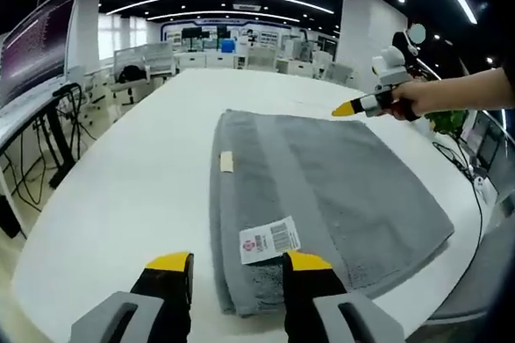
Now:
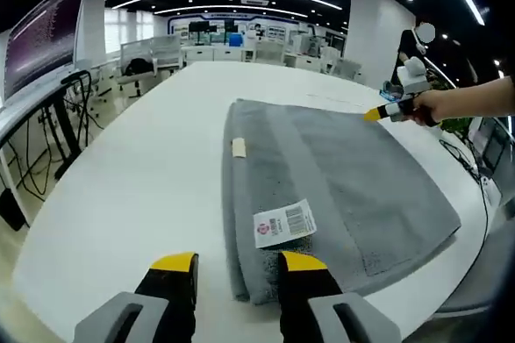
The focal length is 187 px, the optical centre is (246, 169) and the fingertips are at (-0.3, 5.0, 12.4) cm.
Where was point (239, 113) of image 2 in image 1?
[227, 125]
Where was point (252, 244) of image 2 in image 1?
[238, 260]
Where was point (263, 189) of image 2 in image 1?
[250, 204]
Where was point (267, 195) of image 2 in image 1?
[253, 210]
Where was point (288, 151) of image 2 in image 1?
[275, 164]
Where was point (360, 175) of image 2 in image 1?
[348, 185]
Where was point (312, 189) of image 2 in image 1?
[299, 203]
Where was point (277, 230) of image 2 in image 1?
[262, 247]
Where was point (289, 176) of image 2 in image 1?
[276, 191]
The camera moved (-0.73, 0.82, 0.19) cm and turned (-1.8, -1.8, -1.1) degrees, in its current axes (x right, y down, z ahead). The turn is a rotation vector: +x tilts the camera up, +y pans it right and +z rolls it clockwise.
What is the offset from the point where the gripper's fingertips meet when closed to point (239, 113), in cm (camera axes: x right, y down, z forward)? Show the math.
In image 1: (227, 125)
Lens distortion: small
Without the rotation = (227, 125) rotated by (1.8, 1.8, 1.1) degrees = (234, 119)
Disparity in y = 119 - 113 = 6 px, too small to triangulate
Estimated depth ≈ 31.7 cm
Right of the camera ≈ -1.3 cm
Down from the camera ≈ -9.8 cm
From the fingertips = (right, down, depth) - fingertips = (-1.3, -9.8, 31.7) - (-0.3, 5.0, 12.4) = (-1.0, -14.8, 19.3) cm
Between the fingers? no
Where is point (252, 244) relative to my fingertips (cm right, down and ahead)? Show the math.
In image 1: (238, 260)
Lens distortion: small
Without the rotation = (238, 260) rotated by (1.8, 1.8, 1.1) degrees = (242, 253)
Disparity in x = 242 - 252 = -10 px
Pixels from centre = 242 - 246 = -4 px
Depth = (focal length * move right - pixels from centre * move ahead) / disparity = (187 * (-0.73) - (-4) * 0.19) / (-10) = (-136.51 - (-0.76)) / (-10) = -135.75 / (-10) = 13.6 cm
Right of the camera ≈ 0.5 cm
Down from the camera ≈ 5.8 cm
From the fingertips = (right, down, depth) - fingertips = (0.5, 5.8, 13.6) - (-0.3, 5.0, 12.4) = (0.8, 0.8, 1.2) cm
Between the fingers? maybe
